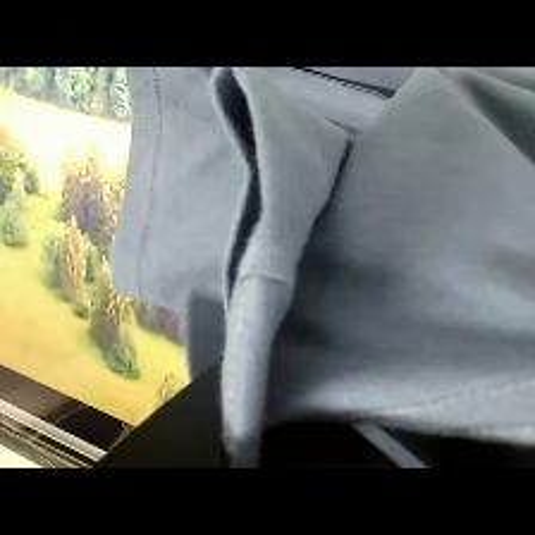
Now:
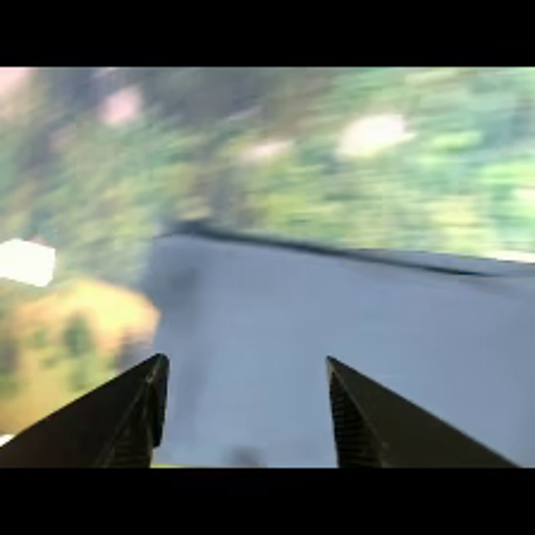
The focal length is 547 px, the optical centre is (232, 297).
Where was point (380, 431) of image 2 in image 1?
on the gripper
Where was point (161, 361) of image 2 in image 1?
on the gripper
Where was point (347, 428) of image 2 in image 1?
on the gripper
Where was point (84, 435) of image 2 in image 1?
on the gripper
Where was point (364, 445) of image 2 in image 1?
on the gripper
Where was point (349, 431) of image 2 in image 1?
on the gripper
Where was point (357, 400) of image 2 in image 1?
on the gripper
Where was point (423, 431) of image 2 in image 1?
on the gripper
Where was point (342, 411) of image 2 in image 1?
on the gripper
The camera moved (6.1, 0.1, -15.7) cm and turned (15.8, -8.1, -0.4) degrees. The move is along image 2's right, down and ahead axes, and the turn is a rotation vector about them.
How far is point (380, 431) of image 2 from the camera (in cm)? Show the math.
Same point in image 1: it moves with the camera, so can't triangulate
Depth ~ 11.8 cm
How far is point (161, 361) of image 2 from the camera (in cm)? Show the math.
Same point in image 1: it moves with the camera, so can't triangulate
Depth ~ 15.8 cm
